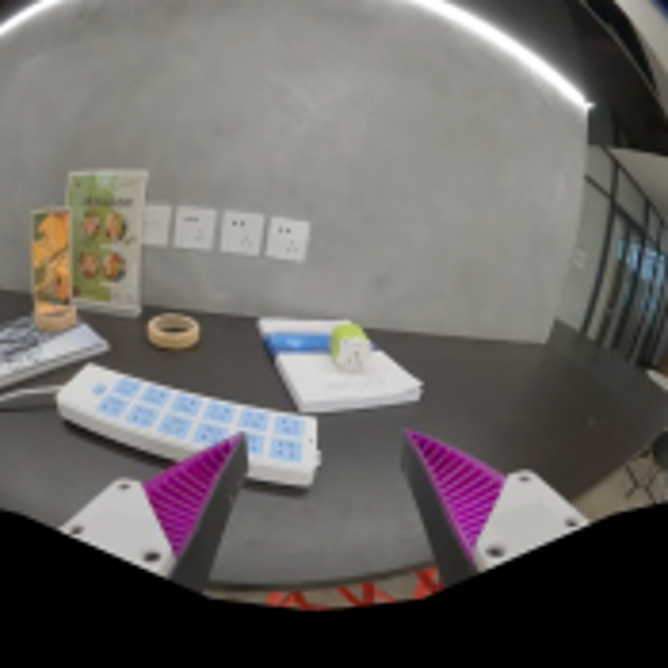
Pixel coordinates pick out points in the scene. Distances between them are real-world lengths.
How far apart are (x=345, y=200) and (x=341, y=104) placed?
0.731 ft

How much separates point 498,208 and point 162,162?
2.771ft

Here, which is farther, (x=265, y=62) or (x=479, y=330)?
(x=479, y=330)

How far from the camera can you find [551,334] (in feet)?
3.814

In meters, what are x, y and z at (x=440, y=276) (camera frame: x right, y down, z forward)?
(0.278, -0.145, 0.827)

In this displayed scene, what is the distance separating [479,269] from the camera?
33.30 inches

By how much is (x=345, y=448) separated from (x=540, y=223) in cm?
88.8

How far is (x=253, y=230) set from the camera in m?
0.676

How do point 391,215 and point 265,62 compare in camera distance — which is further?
point 391,215

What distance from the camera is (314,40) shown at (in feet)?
1.715

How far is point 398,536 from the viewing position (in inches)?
11.63

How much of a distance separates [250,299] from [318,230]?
0.219 metres

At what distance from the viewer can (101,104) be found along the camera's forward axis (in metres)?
0.465

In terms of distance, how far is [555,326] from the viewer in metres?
1.315

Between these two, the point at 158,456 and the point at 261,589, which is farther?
the point at 158,456

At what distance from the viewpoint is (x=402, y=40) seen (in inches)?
21.82

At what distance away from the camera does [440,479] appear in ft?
0.367

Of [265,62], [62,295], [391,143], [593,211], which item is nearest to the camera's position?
[62,295]

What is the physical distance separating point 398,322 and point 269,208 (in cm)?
43.0

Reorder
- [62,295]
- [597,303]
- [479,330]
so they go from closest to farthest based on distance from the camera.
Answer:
[62,295] < [479,330] < [597,303]

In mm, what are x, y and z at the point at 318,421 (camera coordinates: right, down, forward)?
(-21, 124, 461)

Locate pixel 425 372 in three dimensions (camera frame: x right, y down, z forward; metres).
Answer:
(0.188, 0.080, 0.665)

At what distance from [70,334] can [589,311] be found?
16.569ft
